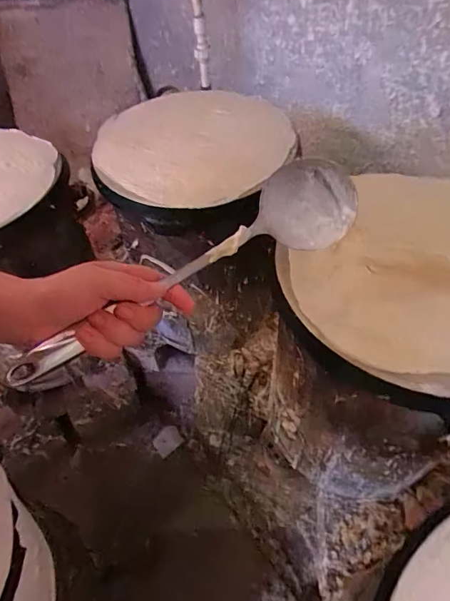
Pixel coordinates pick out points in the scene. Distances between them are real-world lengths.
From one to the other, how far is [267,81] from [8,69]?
115.8 cm

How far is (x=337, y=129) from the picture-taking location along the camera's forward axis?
3.688 feet

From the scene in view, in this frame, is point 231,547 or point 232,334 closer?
point 232,334

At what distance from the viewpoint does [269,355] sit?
1.034 metres

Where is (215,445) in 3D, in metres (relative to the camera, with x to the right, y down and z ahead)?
(-0.030, 0.424, 1.261)

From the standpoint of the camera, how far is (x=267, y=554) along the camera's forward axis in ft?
3.669

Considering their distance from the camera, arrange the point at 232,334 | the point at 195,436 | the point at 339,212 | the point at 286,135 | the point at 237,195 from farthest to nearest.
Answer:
the point at 195,436
the point at 232,334
the point at 286,135
the point at 237,195
the point at 339,212

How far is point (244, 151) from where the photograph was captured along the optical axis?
76.2 centimetres

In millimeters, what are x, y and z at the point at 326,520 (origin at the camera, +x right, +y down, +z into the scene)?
(198, 430, 856)

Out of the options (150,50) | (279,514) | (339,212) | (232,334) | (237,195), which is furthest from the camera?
(150,50)

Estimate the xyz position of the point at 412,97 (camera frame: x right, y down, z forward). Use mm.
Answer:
(421, -456, 939)

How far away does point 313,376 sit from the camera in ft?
1.996

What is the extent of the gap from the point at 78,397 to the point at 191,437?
0.360 m

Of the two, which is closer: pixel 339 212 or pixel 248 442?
pixel 339 212

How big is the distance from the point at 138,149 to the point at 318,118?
1.969ft

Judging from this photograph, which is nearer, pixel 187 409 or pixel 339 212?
pixel 339 212

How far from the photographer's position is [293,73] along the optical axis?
46.86 inches

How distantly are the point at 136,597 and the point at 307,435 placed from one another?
74.5 cm

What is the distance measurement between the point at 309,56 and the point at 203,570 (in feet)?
4.692

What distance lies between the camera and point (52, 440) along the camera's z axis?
1.205 metres

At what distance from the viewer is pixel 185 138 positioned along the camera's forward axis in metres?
0.803

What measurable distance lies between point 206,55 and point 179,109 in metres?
0.435

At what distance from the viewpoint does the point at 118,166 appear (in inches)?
30.18
